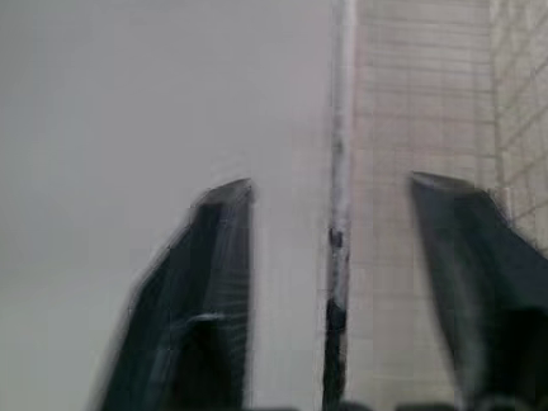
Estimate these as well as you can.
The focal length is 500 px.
Input: What is the distance between the camera and the spot at (475, 130)? Answer in centimetres. Round it. Tell me briefly.
Output: The estimated depth of the spot at (475, 130) from the camera is 21 cm.
Input: Work out how far the spot at (471, 280) is from the spot at (475, 130). Answer in centimetres. Round it. Tell me briefly.
Output: The distance from the spot at (471, 280) to the spot at (475, 130) is 16 cm.
Input: What's the camera's distance to the spot at (454, 203)? Answer in centimetres. Round it. Tell me briefly.
Output: Looking through the camera, the spot at (454, 203) is about 8 cm away.
